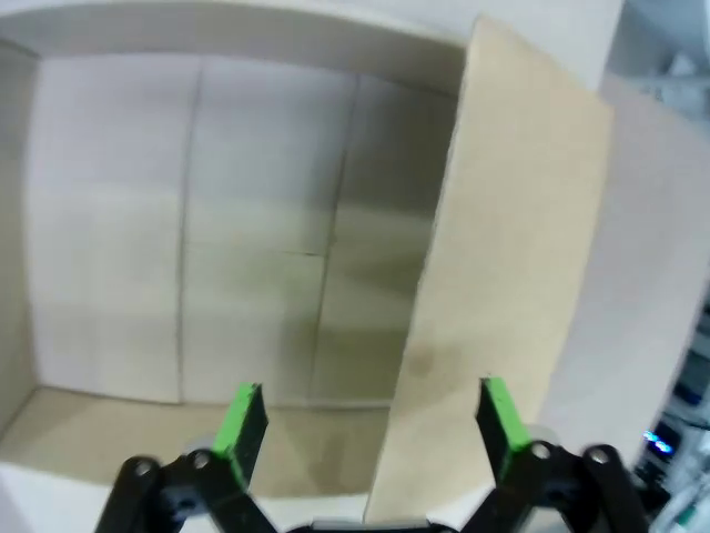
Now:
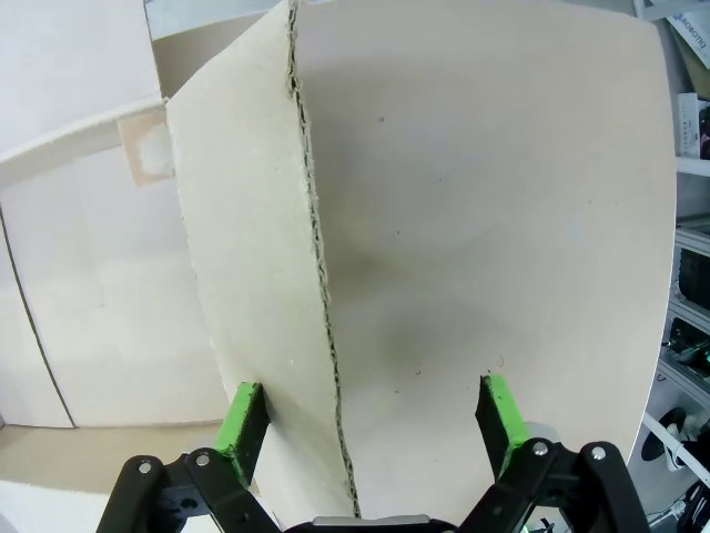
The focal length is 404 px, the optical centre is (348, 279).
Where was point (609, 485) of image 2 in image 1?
on the gripper
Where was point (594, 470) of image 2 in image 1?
on the gripper
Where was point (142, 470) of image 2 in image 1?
on the gripper
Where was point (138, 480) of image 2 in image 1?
on the gripper
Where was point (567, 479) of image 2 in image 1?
on the gripper
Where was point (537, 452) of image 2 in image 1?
on the gripper
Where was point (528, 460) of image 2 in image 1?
on the gripper
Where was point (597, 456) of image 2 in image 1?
on the gripper
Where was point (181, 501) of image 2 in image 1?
on the gripper
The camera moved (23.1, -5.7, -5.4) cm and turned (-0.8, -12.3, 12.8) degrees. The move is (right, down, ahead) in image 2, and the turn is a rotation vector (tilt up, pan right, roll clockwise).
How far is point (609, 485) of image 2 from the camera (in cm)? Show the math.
Same point in image 1: it moves with the camera, so can't triangulate
Estimated depth ~ 7.3 cm
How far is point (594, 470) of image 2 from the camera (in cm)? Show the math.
Same point in image 1: it moves with the camera, so can't triangulate
Estimated depth ~ 7.9 cm
